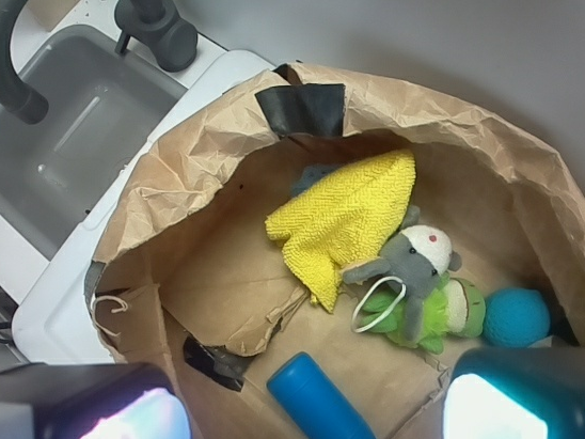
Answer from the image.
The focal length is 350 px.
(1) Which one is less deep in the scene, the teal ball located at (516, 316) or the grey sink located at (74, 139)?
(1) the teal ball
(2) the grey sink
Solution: 1
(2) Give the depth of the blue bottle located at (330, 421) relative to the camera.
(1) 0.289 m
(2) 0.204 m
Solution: 2
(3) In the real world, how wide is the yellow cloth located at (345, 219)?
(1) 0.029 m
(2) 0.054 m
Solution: 2
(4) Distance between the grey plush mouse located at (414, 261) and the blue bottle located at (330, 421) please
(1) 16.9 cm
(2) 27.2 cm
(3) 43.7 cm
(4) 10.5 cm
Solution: 4
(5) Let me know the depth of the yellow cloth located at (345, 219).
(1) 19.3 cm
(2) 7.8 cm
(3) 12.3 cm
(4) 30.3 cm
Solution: 1
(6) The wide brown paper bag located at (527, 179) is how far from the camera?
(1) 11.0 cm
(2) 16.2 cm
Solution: 2
